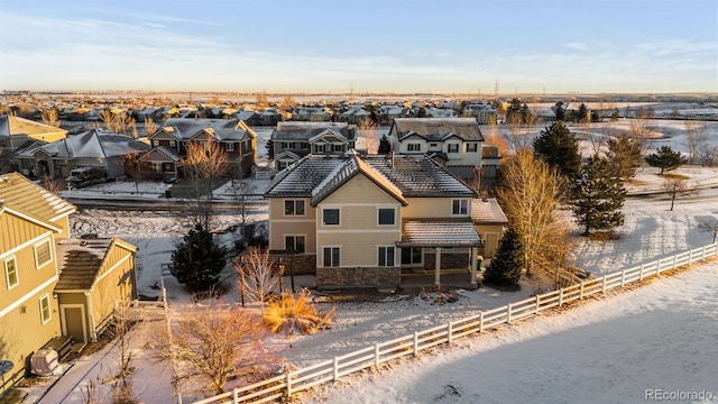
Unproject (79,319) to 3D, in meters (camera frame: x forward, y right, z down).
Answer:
(23.20, -12.74, 5.34)

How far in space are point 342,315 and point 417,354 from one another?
735 centimetres

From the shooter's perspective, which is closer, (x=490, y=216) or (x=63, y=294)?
(x=63, y=294)

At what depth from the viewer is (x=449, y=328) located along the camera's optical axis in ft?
69.3

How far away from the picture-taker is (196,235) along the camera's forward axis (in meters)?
30.1

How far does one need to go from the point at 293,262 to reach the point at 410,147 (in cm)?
3651

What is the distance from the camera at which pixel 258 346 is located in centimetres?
2230

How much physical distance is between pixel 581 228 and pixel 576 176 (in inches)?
189

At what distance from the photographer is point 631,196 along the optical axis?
54094 millimetres

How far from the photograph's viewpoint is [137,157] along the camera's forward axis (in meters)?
65.1

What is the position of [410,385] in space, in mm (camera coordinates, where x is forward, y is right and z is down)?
(17969, 1799, 6465)

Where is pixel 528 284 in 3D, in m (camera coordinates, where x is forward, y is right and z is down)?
(31.50, 10.50, 5.09)

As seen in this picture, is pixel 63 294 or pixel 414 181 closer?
pixel 63 294

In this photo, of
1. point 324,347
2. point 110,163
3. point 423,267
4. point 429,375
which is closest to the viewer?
point 429,375

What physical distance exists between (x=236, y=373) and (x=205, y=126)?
54.5 metres

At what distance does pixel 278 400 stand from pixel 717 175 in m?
70.2

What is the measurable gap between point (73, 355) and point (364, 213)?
16.0 metres

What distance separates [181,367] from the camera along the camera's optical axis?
19906mm

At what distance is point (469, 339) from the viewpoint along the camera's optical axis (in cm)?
2169

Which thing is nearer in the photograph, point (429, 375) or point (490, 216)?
point (429, 375)

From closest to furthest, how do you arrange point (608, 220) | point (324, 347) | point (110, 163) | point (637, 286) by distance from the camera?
point (324, 347)
point (637, 286)
point (608, 220)
point (110, 163)

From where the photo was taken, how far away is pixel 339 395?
17.3 metres

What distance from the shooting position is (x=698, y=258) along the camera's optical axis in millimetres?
32625
